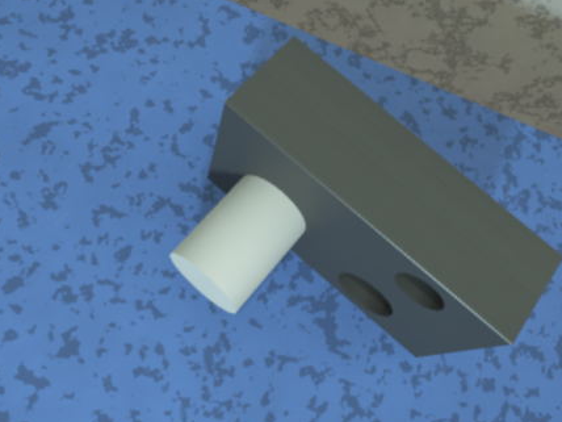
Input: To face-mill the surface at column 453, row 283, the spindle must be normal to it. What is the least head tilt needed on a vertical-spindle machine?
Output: 1 degree
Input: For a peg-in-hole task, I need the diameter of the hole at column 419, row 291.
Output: 3.2 centimeters
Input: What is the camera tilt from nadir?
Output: 22 degrees
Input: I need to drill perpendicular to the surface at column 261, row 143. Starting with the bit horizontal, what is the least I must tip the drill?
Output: 1 degree
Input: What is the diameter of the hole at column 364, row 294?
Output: 4.4 centimeters
